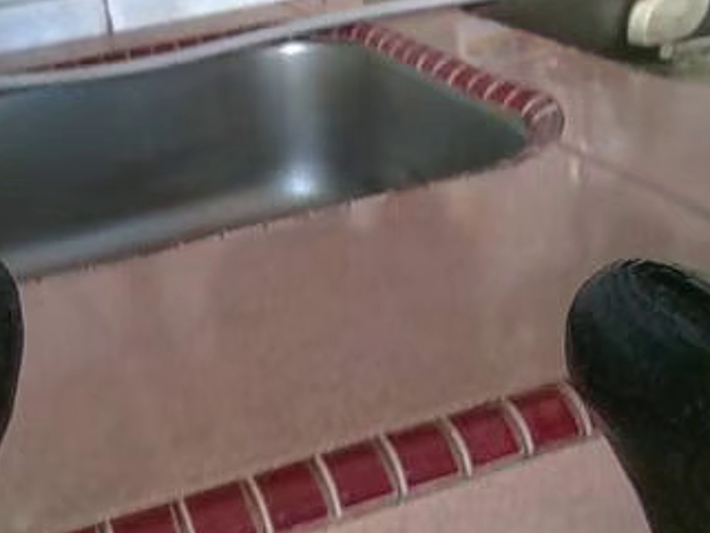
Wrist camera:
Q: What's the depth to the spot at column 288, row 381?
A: roughly 0.279 metres
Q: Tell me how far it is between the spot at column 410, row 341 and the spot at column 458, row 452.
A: roughly 0.051 metres
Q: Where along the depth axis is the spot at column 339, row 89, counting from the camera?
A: roughly 0.676 metres
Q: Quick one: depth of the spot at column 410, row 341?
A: roughly 0.296 metres
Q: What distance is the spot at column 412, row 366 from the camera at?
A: roughly 0.284 metres
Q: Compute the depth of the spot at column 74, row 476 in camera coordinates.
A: roughly 0.244 metres
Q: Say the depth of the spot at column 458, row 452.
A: roughly 0.255 metres
